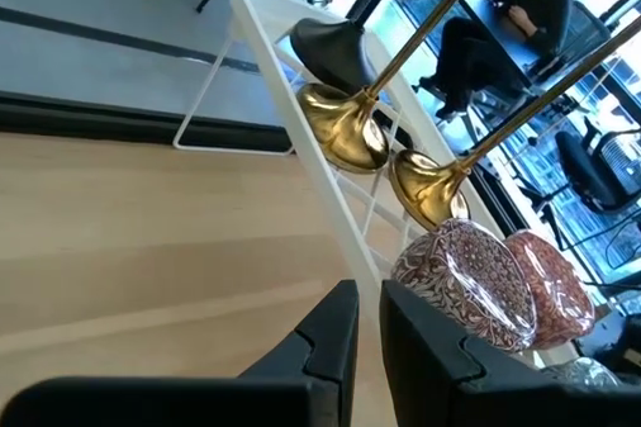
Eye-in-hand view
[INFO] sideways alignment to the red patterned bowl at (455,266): 4.1 cm to the right
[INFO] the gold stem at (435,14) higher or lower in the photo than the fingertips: higher
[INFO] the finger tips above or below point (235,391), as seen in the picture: above
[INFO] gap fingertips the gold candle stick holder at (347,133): 13.7 cm
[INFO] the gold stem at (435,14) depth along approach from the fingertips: 12.8 cm
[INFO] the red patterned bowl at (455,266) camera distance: 16.6 cm
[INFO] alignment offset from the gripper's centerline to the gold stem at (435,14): 4.2 cm to the right; 8.5 cm up
